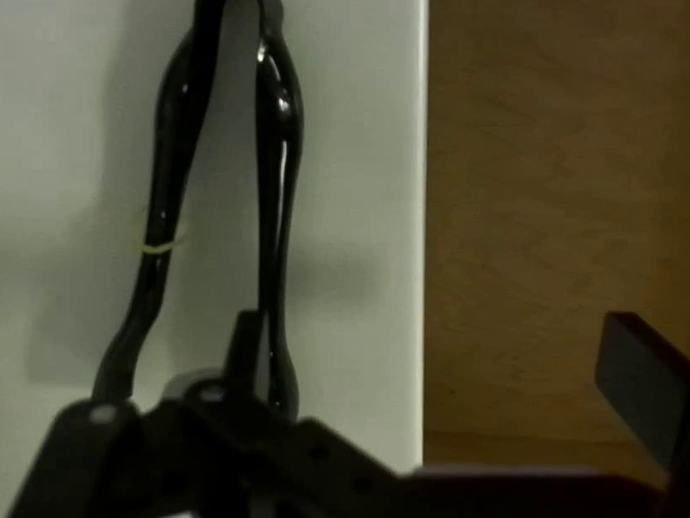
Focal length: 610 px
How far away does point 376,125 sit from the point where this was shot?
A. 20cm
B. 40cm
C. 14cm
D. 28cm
A
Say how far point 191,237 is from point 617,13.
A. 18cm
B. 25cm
B
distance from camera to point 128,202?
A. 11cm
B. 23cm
B
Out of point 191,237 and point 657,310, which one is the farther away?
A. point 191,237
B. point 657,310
B
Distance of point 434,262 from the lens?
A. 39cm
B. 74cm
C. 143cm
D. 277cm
A
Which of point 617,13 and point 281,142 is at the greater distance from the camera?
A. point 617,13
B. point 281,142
A
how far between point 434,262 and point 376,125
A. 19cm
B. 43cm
A
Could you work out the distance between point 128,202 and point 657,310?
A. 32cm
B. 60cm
A
